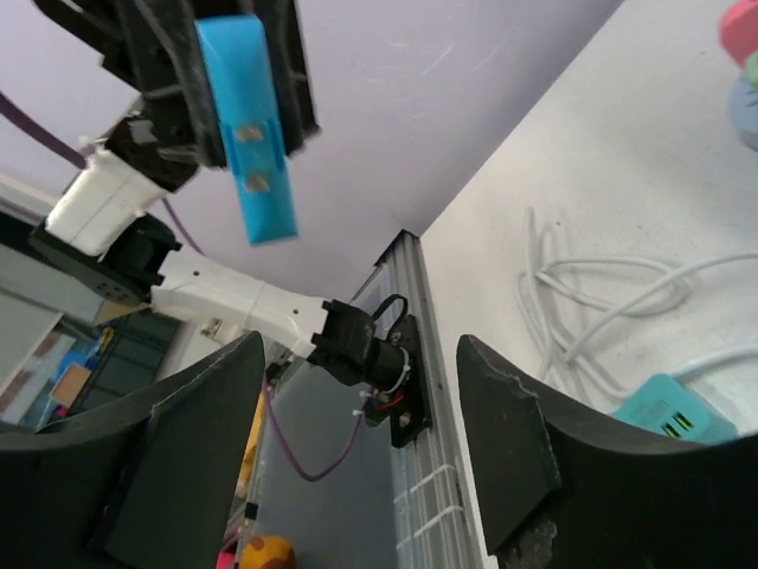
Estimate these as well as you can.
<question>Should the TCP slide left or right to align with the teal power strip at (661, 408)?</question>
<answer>Right.</answer>
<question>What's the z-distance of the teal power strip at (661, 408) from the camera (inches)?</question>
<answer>The teal power strip at (661, 408) sits about 11.6 inches away.</answer>
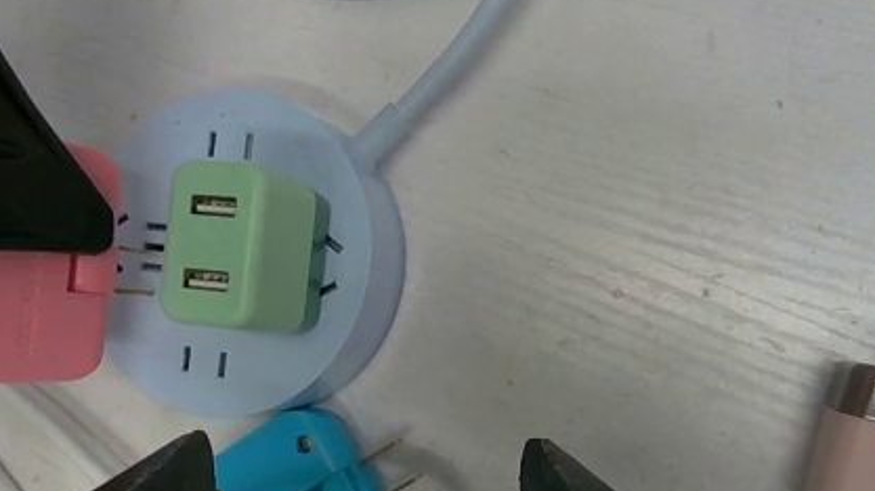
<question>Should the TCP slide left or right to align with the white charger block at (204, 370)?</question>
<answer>Left.</answer>
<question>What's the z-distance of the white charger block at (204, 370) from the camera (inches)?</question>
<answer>The white charger block at (204, 370) sits about 9.9 inches away.</answer>
